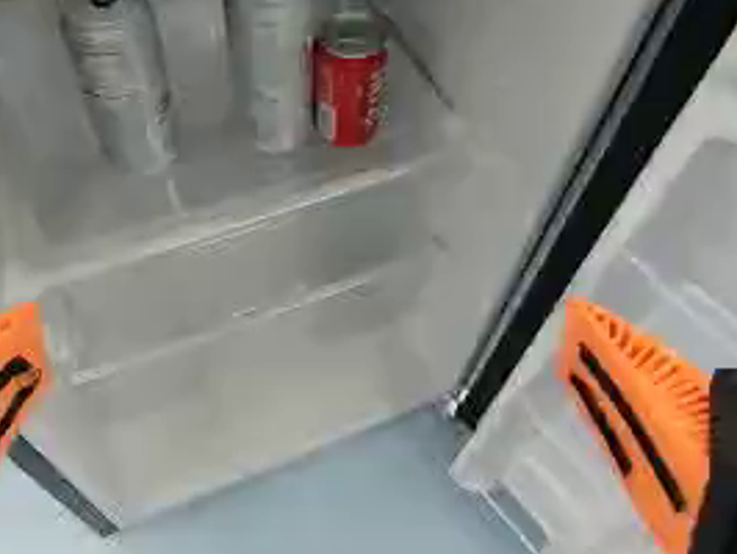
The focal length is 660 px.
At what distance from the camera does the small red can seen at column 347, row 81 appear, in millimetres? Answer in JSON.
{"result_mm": 489}
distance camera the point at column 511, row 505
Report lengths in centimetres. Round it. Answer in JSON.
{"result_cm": 80}
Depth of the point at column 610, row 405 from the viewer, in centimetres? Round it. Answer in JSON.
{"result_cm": 17}
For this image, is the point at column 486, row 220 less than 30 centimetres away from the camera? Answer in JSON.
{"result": false}
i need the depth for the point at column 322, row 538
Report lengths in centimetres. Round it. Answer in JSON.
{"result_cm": 76}
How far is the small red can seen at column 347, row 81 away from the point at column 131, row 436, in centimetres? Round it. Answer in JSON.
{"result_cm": 46}
